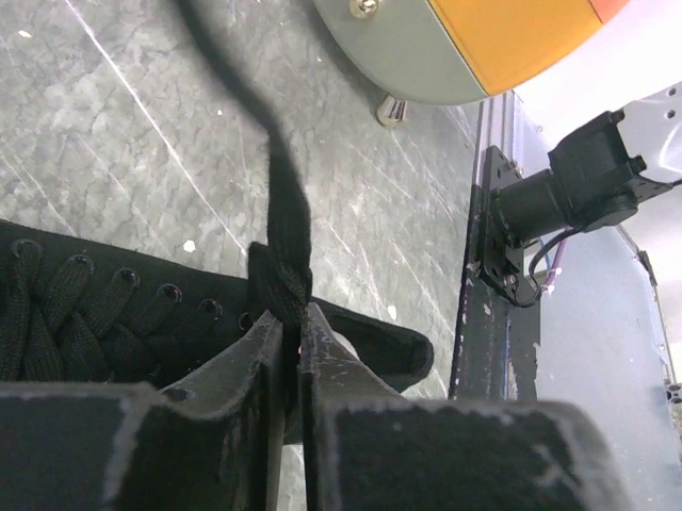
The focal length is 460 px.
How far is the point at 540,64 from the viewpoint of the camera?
1.071 ft

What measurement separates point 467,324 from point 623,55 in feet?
1.572

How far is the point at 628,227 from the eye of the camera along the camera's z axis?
100.8cm

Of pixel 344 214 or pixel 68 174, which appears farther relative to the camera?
pixel 344 214

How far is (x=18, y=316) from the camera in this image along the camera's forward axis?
136 mm

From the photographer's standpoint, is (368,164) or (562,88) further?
(562,88)

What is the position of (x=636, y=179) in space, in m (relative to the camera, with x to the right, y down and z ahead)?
(0.240, -0.062, 0.386)

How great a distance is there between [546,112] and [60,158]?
2.278 feet

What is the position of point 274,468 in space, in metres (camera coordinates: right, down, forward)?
(-0.015, 0.047, 0.099)

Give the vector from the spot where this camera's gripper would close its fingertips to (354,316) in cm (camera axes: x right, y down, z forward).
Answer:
(2.1, 1.0, 6.4)

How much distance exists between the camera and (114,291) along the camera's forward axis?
6.20 inches

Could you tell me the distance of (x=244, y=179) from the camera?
0.284m

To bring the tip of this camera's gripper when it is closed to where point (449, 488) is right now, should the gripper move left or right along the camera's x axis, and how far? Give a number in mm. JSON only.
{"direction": "right", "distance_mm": 22}

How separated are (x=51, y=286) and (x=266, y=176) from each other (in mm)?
172

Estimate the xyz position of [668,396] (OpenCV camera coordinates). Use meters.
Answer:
(0.499, 0.216, 0.724)

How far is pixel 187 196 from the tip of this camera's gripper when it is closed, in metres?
0.135

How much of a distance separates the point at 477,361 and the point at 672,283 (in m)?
0.778

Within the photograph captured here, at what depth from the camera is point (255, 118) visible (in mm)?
308

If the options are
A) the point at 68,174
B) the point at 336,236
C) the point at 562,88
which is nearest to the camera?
the point at 68,174

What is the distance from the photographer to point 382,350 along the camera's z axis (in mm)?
216

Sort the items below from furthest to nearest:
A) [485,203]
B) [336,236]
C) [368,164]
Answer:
[485,203] → [368,164] → [336,236]

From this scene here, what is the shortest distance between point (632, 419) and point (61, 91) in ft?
2.243

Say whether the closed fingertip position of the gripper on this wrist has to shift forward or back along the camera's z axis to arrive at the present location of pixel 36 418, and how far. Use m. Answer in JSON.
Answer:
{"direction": "back", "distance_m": 0.117}

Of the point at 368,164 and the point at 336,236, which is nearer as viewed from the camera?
the point at 336,236

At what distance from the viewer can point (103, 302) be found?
0.507 ft

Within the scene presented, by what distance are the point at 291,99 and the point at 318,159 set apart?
0.050m

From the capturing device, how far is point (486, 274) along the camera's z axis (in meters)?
0.438
